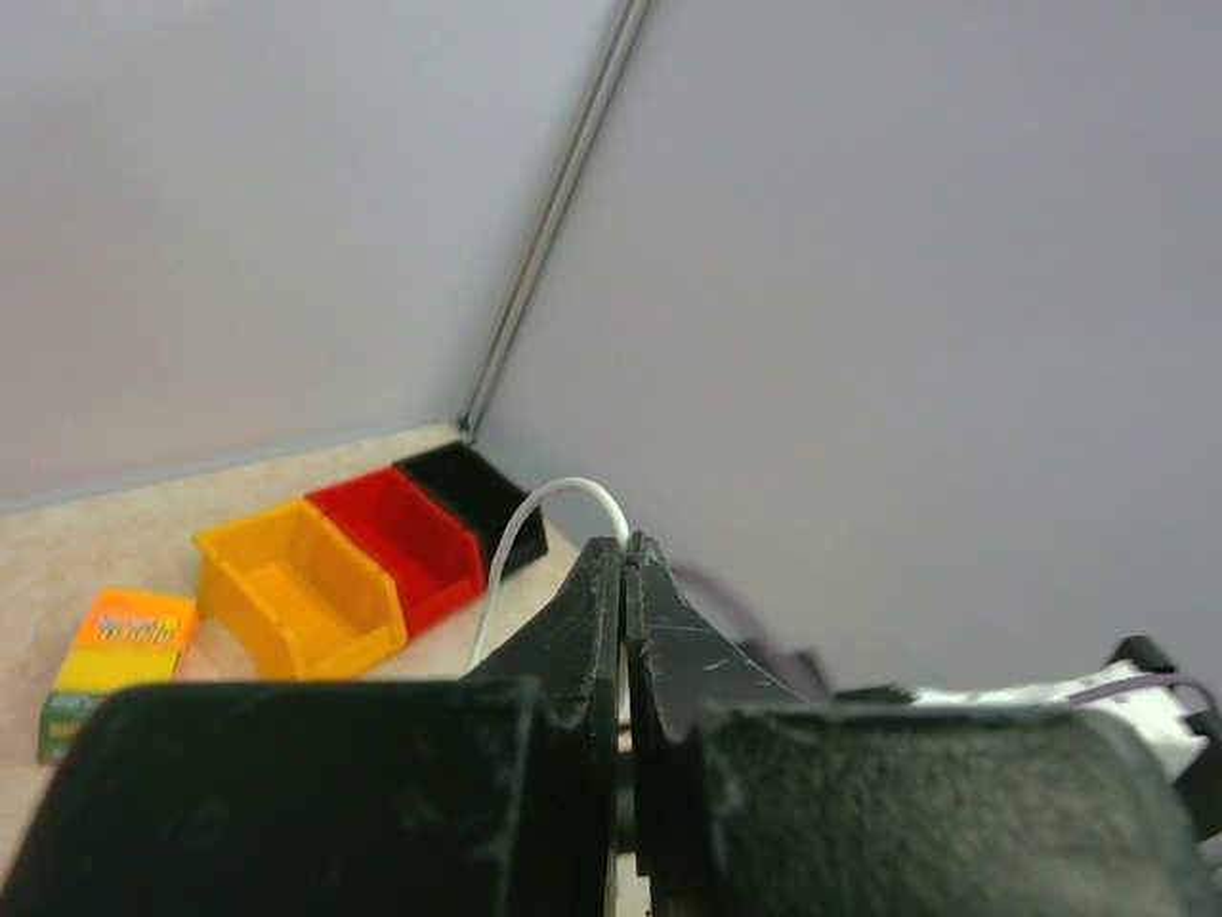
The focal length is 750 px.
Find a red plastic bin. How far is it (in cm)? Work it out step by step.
Location: (388, 516)
Opposite edges: (361, 477), (457, 608)
Size in pixels = √((457 - 361)² + (608 - 477)²) = 162 px
True size ≈ 18.3 cm
Depth = focal length × true size / size in pixels = 750 × 18.3 / 162 = 84.7 cm
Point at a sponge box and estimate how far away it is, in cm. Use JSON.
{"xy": [134, 635], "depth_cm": 58.2}
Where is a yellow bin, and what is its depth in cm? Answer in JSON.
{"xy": [294, 591], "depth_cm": 75.9}
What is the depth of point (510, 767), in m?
0.036
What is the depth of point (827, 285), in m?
0.814
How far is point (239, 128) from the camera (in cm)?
64.9
